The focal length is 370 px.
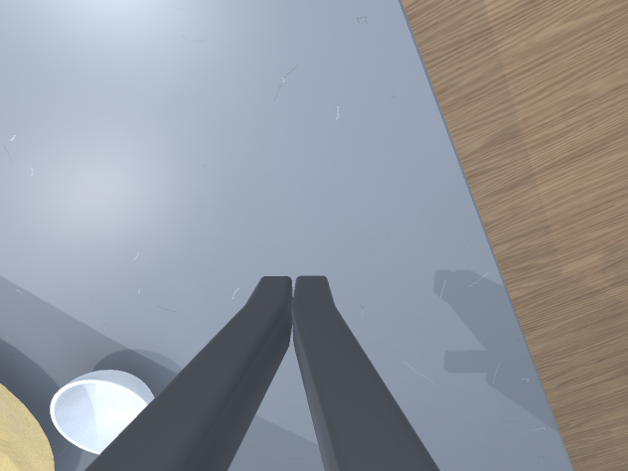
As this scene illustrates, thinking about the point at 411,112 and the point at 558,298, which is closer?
the point at 411,112

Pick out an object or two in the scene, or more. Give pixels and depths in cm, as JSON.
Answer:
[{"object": "bowl", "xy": [98, 407], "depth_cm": 30.8}]

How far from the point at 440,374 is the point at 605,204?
33.53 inches

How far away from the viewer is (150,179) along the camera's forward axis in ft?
0.782

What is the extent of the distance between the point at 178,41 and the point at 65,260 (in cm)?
17.1

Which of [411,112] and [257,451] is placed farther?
[257,451]

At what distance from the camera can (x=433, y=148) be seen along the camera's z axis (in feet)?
0.754

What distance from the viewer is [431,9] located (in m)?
0.727

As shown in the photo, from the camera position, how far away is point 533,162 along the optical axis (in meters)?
0.844

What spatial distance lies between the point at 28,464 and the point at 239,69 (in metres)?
0.384

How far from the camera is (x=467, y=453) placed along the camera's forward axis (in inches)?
13.21

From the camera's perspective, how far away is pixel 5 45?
0.684 feet

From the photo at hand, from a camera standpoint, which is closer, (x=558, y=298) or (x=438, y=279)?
(x=438, y=279)

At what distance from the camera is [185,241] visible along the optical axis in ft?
0.838

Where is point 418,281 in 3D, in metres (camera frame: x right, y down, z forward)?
(0.076, 0.033, 0.267)

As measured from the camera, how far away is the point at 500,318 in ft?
0.914

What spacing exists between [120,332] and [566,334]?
3.771 ft

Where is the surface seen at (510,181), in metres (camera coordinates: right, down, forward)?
(0.458, -0.127, 0.861)
